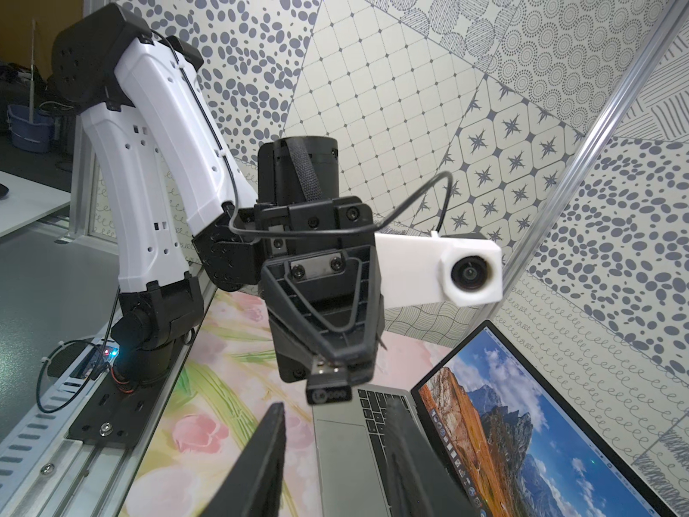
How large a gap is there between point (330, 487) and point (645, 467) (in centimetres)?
52.7

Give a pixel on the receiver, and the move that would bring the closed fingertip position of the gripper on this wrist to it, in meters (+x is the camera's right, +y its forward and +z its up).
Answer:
(328,390), offset (-0.002, -0.005, 0.011)

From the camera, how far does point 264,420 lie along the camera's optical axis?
8.3 centimetres

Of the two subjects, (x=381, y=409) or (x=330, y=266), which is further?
(x=381, y=409)

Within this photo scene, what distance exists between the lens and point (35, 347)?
1.223 feet

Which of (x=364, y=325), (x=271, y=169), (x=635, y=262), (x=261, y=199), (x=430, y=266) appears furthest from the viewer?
(x=635, y=262)

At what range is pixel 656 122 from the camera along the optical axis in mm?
606

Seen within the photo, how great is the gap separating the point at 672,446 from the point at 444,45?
2.443 feet

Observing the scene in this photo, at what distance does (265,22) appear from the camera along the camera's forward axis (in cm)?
51.3

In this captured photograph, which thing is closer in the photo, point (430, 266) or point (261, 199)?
point (430, 266)

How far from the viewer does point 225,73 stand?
53.6 cm

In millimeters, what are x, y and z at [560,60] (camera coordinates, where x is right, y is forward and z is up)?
(455, 621, 390)

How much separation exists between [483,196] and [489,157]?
0.087m

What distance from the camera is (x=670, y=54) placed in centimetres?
60.8

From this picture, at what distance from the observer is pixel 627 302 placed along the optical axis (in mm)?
579

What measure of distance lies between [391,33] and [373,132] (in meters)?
0.167

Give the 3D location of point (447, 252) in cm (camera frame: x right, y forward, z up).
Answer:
(6.1, 17.6, 0.4)

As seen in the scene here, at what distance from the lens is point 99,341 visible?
42.1cm
